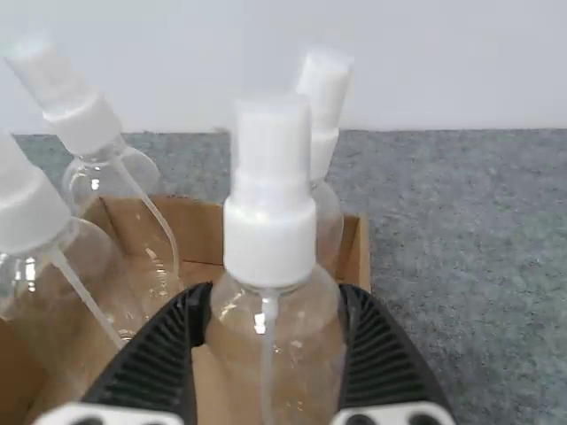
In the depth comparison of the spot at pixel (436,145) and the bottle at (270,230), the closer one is the bottle at (270,230).
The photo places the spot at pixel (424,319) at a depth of 21.6 cm.
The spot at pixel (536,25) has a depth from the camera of 30.2 cm.
